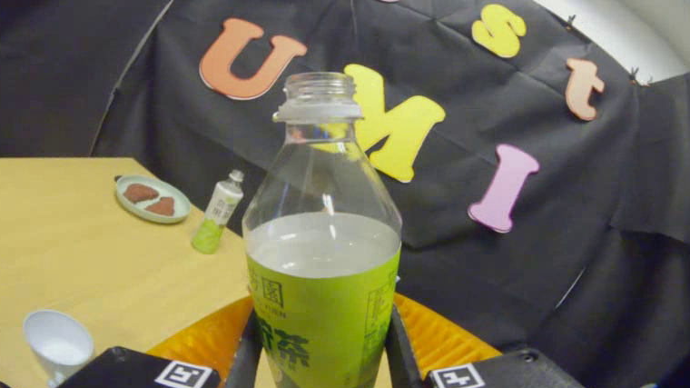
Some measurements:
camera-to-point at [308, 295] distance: 97 millimetres
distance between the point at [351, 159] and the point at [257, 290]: 70 millimetres
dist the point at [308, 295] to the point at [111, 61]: 1153 millimetres
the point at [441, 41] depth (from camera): 780 millimetres
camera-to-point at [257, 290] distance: 107 millimetres
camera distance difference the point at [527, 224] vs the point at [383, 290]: 675 millimetres
